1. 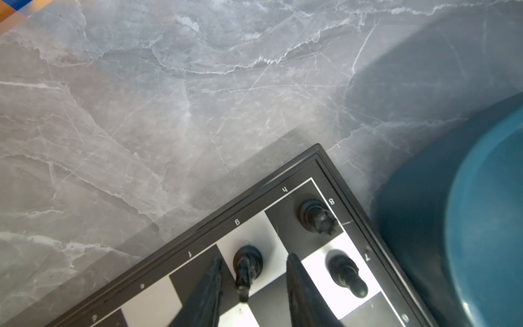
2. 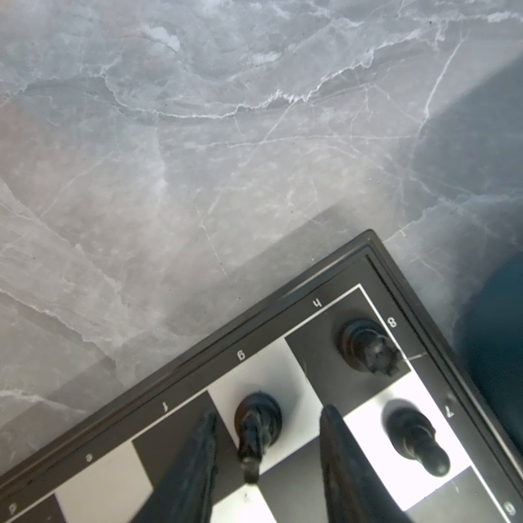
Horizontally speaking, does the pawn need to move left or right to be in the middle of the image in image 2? Left
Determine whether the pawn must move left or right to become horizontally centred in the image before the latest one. Left
